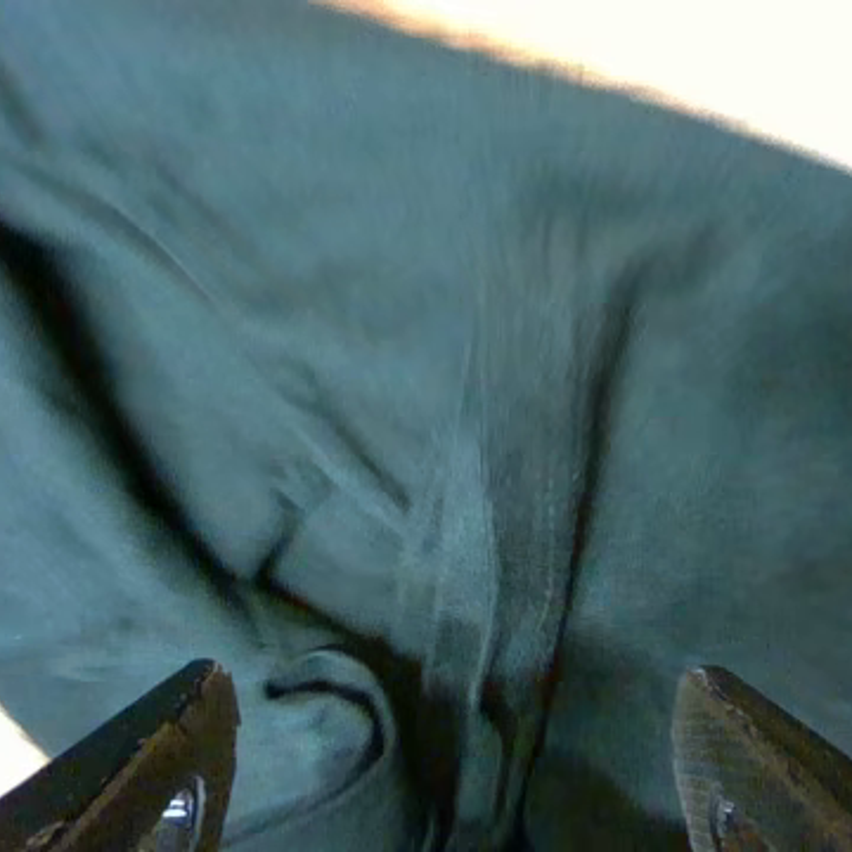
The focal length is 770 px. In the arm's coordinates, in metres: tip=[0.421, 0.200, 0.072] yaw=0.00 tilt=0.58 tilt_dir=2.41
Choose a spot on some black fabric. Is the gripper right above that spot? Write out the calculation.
Black fabric: pixel (382, 353)
Spot straight below the gripper: (613, 568)
Gap right in the image: about -0.059 m
Gap up in the image: about 0.047 m
Image right, in the arm's axes = (cos(yaw), sin(yaw)) = (cos(0.00), sin(0.00)) = (1.000, 0.000)
Image up, in the arm's axes = (-sin(yaw), cos(yaw)) = (0.000, 1.000)
Move = gap right * image right + gap up * image up = -0.059 * (1.000, 0.000) + 0.047 * (0.000, 1.000) = (-0.059, 0.047) m
New position = tip + move = (0.421, 0.200) + (-0.059, 0.047) = (0.362, 0.247) m
Length of the move = sqrt((-0.059)^2 + 0.047^2) = 0.075 m
Lined up (within 0.02 m)? 0.075 >= 0.02, so no
